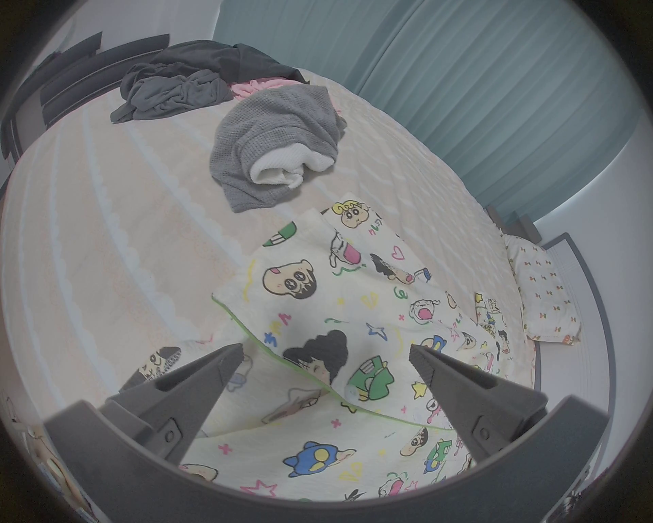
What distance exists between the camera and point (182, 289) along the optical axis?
120mm

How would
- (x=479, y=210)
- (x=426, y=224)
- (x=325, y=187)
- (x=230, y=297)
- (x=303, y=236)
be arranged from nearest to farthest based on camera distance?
(x=230, y=297), (x=303, y=236), (x=325, y=187), (x=426, y=224), (x=479, y=210)

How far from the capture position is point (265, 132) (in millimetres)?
145

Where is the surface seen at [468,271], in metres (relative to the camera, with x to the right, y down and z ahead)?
(0.325, 0.024, 0.334)

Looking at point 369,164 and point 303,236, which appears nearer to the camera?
point 303,236

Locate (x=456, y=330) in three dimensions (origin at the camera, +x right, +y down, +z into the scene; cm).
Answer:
(19.1, 10.1, 21.0)

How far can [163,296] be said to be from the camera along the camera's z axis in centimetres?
11.0

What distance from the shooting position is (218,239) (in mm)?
152

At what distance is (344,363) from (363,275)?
0.09 m

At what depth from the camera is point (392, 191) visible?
0.32 meters

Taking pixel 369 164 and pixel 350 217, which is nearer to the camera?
pixel 350 217

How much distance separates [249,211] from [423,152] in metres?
0.87

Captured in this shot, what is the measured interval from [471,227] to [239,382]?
73.9 centimetres

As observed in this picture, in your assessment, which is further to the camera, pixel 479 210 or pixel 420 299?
pixel 479 210

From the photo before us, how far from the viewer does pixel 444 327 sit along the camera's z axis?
0.664ft

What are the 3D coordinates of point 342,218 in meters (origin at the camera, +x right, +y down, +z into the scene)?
(0.021, -0.053, 0.217)

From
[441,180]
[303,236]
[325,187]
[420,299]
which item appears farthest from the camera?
[441,180]

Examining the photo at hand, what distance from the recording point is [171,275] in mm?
120

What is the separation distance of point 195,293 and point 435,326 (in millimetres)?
263

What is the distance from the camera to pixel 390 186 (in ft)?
1.08

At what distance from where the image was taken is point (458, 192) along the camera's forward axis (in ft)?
2.15

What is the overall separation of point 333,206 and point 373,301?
125 millimetres

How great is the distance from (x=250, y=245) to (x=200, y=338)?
0.09 m
